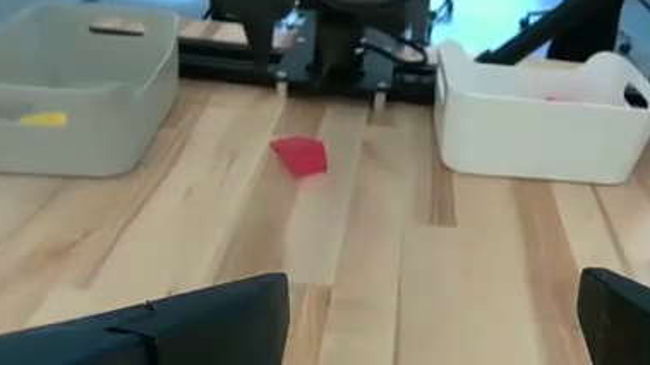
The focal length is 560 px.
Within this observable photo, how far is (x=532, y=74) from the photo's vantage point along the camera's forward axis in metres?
0.583

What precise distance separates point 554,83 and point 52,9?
528 mm

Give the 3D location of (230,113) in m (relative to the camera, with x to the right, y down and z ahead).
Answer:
(-0.095, -0.070, 0.584)

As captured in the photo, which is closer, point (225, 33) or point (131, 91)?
point (131, 91)

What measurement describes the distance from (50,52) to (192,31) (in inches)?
7.61

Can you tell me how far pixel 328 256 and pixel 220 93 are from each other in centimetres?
28.8

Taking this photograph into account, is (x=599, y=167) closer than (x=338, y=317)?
No

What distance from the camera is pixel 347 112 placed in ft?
1.969

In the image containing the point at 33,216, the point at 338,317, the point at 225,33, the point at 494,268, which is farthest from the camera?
the point at 225,33

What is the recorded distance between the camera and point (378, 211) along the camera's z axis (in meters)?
0.455

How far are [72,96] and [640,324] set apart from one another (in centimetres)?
43.2

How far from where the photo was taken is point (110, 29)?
602 mm

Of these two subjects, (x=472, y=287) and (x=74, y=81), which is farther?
(x=74, y=81)

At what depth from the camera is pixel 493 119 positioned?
18.40 inches

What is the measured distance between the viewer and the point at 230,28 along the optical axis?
76.9 centimetres

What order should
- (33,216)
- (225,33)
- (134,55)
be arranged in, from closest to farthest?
(33,216) → (134,55) → (225,33)

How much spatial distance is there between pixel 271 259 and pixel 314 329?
0.237 ft

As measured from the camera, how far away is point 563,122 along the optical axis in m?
0.462

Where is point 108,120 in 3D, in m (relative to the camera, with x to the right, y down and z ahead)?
(-0.166, -0.048, 0.453)

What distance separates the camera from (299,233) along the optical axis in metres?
0.429

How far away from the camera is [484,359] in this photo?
33.2 cm

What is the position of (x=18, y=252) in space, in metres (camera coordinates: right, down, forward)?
(-0.210, 0.049, 0.402)

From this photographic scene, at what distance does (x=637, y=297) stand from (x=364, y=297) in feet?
0.978
